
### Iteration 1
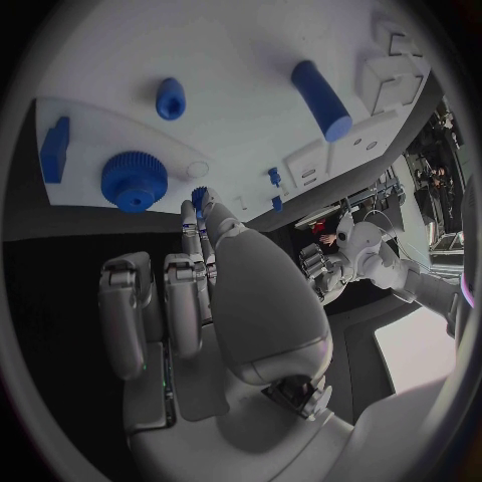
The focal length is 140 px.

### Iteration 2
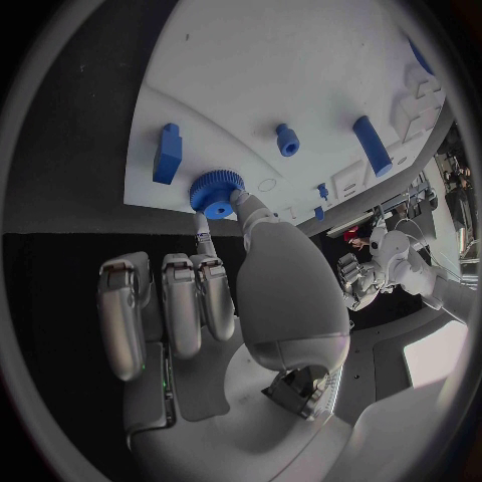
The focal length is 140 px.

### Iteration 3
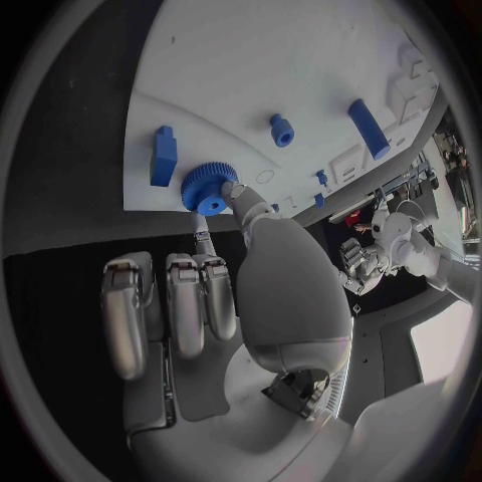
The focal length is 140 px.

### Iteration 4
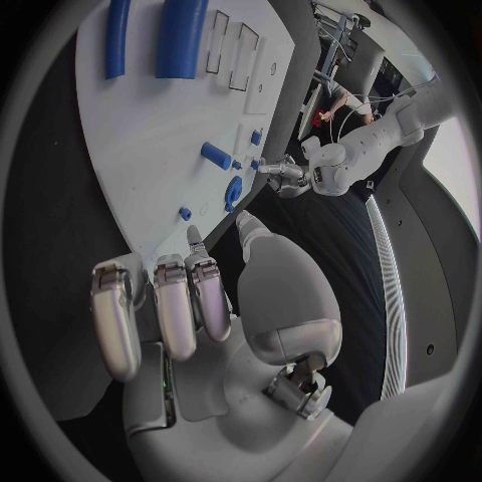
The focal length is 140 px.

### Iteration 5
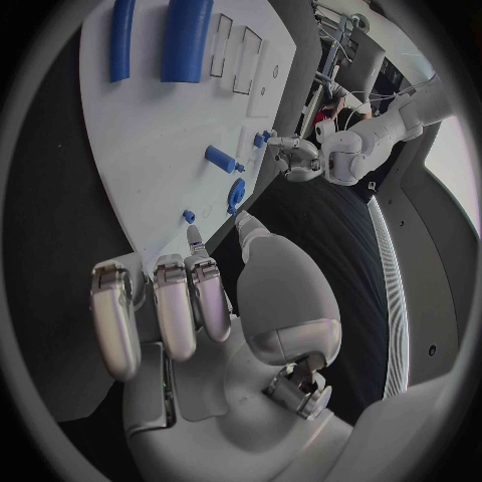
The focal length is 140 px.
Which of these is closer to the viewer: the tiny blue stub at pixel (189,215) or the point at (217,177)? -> tiny blue stub at pixel (189,215)
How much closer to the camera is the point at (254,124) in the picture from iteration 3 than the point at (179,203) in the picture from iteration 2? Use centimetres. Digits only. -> 7.3
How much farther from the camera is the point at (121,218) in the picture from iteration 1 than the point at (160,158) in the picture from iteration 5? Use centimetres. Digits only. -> 4.4
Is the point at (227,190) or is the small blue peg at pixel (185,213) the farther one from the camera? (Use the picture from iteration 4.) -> point at (227,190)
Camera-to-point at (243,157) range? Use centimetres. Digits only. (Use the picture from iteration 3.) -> 11.4
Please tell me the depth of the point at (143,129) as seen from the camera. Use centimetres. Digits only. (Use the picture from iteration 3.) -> 6.0
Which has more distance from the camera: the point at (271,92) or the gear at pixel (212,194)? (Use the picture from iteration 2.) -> gear at pixel (212,194)
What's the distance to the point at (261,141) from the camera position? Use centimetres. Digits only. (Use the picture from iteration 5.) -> 25.3
